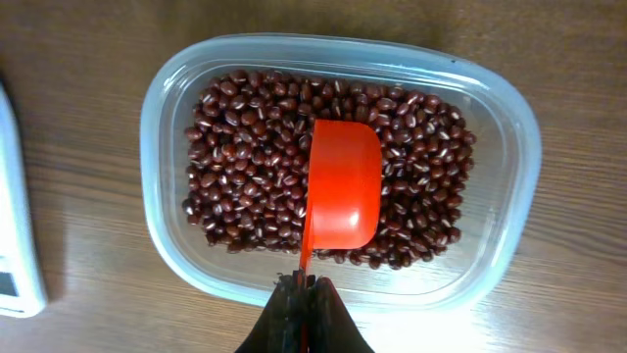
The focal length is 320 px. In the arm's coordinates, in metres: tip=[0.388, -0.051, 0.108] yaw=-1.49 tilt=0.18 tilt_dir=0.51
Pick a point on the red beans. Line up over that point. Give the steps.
Red beans: pixel (246, 167)
Spot straight below the gripper: (325, 183)
Offset right in the image: about -0.036 m
Offset up in the image: about 0.022 m
Image right, in the arm's axes = (cos(yaw), sin(yaw)) = (cos(-1.49), sin(-1.49)) = (0.081, -0.997)
Image up, in the arm's axes = (-sin(yaw), cos(yaw)) = (0.997, 0.081)
Move = offset right * image right + offset up * image up = -0.036 * (0.081, -0.997) + 0.022 * (0.997, 0.081) = (0.019, 0.038) m
Target = tip + move = (0.388, -0.051) + (0.019, 0.038) = (0.407, -0.013) m
Distance to move = sqrt(0.019^2 + 0.038^2) = 0.042 m
Lined up before moving (within 0.02 m)? 0.042 >= 0.02, so no
